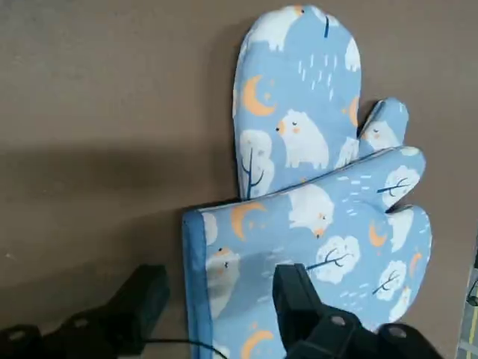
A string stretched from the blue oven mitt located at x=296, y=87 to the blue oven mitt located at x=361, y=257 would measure 5.6 inches.
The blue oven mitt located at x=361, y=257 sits 9.1 inches from the camera.
